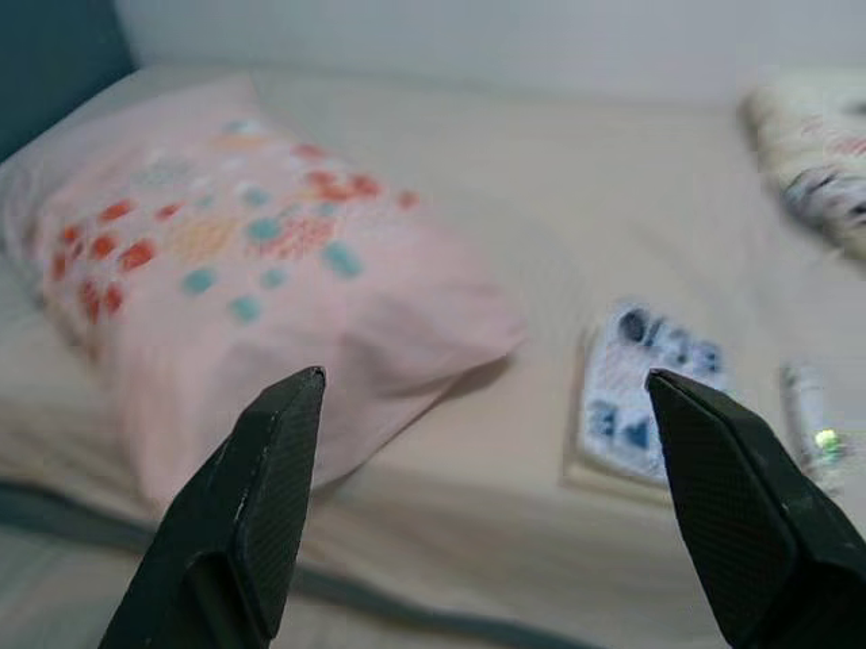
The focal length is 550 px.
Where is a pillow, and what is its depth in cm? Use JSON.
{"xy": [218, 257], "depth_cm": 46.0}
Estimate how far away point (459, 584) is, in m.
0.591
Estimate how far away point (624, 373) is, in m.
0.542
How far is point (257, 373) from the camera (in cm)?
42.0
